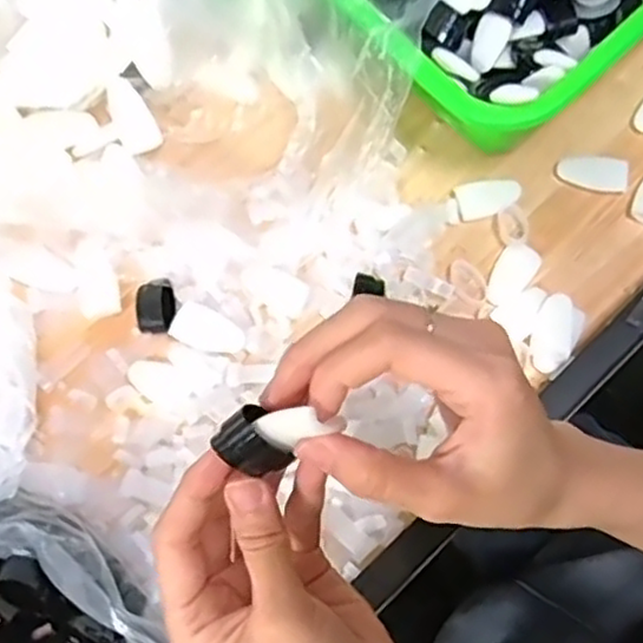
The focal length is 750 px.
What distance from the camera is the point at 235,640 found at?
272 millimetres

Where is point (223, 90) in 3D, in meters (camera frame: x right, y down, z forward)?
(-0.067, -0.159, 0.580)

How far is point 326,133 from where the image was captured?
0.508 meters

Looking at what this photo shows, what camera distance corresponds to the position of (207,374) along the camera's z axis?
0.465 m

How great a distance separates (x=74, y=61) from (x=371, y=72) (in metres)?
0.194

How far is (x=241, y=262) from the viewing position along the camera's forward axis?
0.494 meters

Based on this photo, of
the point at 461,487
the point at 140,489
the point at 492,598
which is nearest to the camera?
the point at 461,487

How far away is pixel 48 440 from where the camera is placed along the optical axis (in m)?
0.464

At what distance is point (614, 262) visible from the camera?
1.587 ft

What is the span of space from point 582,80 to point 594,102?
8.8cm

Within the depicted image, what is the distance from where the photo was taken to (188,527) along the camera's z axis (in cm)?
27.7

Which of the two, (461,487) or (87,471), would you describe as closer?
(461,487)

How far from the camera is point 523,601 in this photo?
0.485 meters

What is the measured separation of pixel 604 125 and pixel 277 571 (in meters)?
0.405

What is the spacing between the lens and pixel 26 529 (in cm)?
38.8

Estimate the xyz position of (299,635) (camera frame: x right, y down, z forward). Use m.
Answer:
(-0.008, 0.115, 0.261)

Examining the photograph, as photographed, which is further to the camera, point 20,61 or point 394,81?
point 20,61

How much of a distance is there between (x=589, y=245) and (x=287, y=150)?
208mm

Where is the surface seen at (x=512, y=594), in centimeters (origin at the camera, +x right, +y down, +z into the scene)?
(13.4, 19.1, 49.3)

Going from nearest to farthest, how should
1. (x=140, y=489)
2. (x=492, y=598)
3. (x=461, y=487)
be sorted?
(x=461, y=487) < (x=140, y=489) < (x=492, y=598)

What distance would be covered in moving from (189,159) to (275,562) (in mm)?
344

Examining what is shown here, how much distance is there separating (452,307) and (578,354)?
0.273 ft
